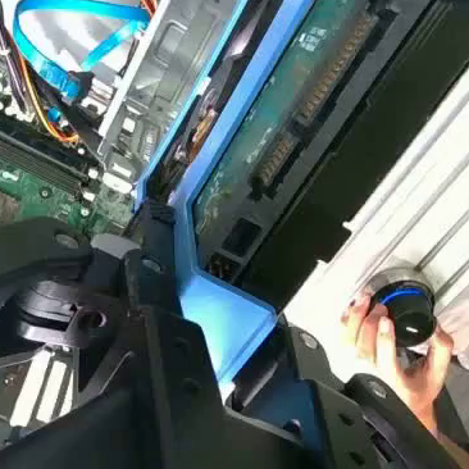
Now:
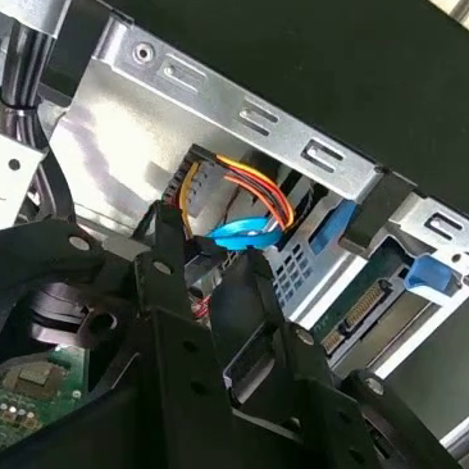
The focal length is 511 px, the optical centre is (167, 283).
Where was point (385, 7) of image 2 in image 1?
out of view
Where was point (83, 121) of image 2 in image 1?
out of view
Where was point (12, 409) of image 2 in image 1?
out of view
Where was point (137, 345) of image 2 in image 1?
on the gripper
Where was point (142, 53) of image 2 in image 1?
out of view
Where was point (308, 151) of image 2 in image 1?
out of view
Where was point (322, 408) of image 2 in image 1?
on the gripper
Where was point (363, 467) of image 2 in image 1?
on the gripper
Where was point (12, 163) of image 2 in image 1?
out of view
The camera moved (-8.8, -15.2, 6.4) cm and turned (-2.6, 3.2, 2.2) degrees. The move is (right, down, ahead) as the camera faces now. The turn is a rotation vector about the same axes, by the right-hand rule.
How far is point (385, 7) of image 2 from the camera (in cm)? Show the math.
Same point in image 1: out of view, so can't triangulate
Estimated depth ≈ 11.5 cm
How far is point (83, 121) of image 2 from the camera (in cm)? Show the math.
Same point in image 1: out of view, so can't triangulate
Estimated depth ≈ 29.6 cm
